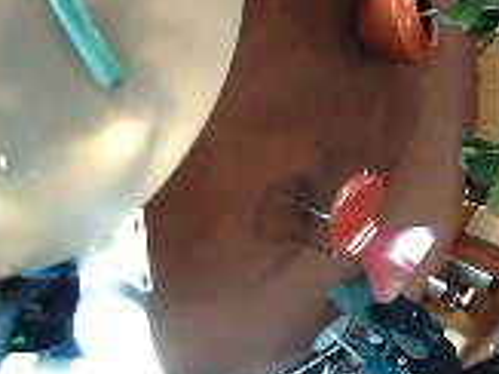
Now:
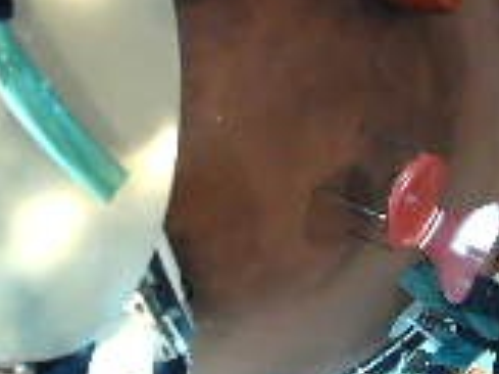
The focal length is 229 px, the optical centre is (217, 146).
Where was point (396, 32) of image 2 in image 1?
[365, 72]
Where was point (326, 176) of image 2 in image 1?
[280, 178]
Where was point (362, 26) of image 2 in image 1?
[338, 60]
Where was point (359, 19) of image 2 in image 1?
[337, 54]
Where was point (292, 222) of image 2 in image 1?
[243, 214]
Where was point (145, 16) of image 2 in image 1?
out of view
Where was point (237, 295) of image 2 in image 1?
[181, 276]
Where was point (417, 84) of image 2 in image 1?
[373, 120]
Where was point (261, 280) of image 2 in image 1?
[206, 265]
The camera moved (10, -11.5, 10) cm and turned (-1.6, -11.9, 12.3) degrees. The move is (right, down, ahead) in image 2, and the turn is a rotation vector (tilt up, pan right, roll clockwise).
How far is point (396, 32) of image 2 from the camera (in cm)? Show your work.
In image 1: (365, 72)
Lens distortion: too large to triangulate
Depth ≈ 113.6 cm
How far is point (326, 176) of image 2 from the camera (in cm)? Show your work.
In image 1: (280, 178)
Lens distortion: too large to triangulate
Depth ≈ 117.2 cm
